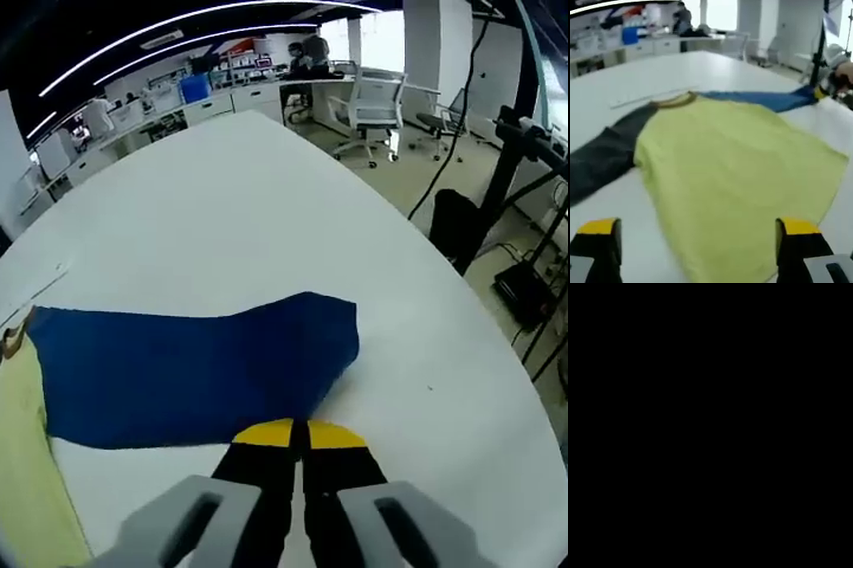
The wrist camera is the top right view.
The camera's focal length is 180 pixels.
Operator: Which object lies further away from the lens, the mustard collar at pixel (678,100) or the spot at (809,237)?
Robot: mustard collar at pixel (678,100)
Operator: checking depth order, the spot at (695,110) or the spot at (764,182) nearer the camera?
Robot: spot at (764,182)
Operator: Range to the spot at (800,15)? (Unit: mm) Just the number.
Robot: 3349
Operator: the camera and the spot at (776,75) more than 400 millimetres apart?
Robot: yes
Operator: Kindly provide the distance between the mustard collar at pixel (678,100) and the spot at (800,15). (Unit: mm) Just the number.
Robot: 5029
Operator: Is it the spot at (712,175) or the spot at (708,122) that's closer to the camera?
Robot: spot at (712,175)
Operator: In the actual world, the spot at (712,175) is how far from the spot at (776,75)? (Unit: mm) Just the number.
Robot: 694
